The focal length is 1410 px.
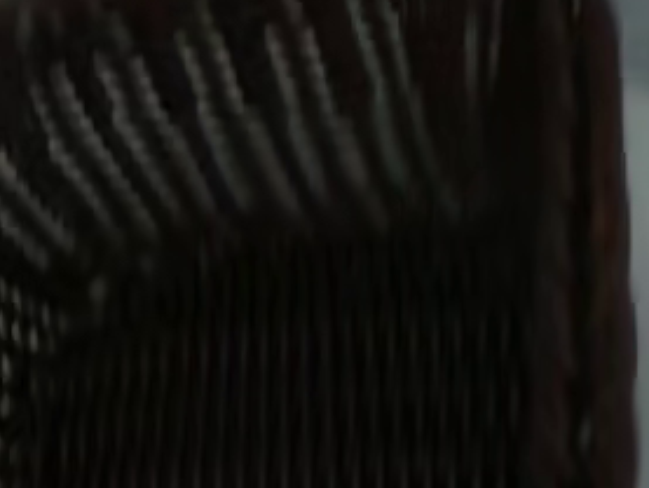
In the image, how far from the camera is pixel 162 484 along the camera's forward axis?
42.9 centimetres

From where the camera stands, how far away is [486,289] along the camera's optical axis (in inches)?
17.19

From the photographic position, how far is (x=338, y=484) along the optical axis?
0.411 metres

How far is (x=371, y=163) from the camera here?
452 mm

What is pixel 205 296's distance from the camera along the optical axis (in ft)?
1.536

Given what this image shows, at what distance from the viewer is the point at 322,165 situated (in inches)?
17.96

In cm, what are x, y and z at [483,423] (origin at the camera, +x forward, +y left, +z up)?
(40.9, -4.6, -5.1)

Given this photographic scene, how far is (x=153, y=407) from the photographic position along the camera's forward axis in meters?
0.447

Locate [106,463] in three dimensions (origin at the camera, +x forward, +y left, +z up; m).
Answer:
(0.439, 0.067, -0.067)

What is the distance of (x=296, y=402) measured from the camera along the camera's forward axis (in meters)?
0.432

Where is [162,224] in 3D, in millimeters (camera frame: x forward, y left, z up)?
(481, 55, 7)

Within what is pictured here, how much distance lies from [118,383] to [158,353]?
1.6 centimetres

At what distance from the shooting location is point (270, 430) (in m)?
0.429
